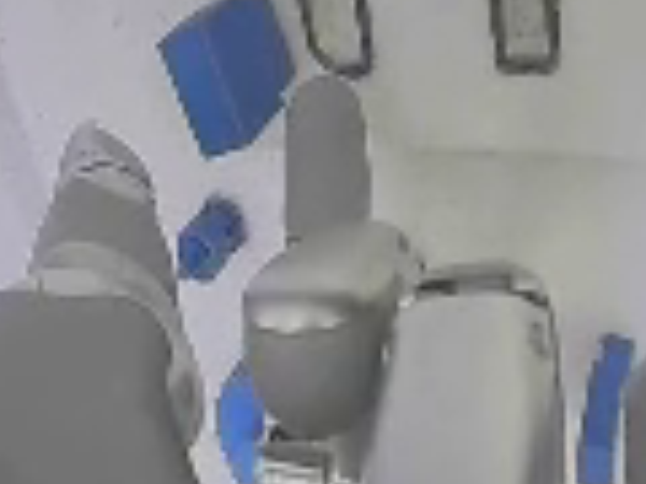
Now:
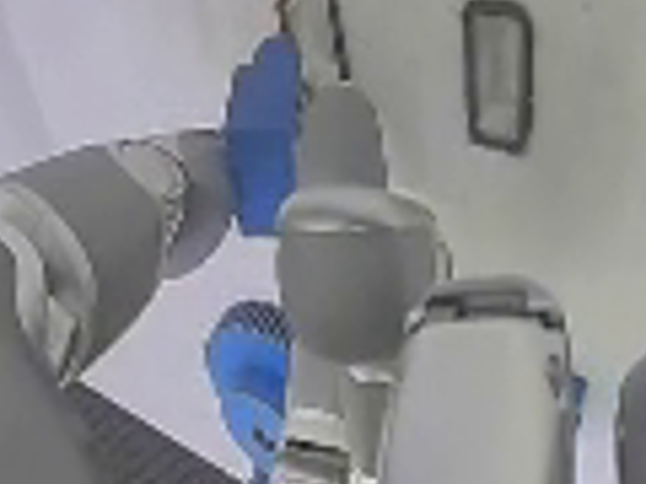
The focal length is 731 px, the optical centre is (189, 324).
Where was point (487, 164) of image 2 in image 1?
[516, 91]
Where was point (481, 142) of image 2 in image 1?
[509, 69]
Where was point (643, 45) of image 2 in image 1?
out of view
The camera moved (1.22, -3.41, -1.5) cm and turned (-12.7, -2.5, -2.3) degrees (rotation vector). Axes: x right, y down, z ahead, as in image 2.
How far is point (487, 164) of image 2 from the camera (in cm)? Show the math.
Same point in image 1: (516, 91)
Lens distortion: too large to triangulate
Depth by eye: about 12.7 cm
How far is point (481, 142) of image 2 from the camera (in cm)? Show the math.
Same point in image 1: (509, 69)
Lens distortion: too large to triangulate
Depth by eye: about 12.5 cm
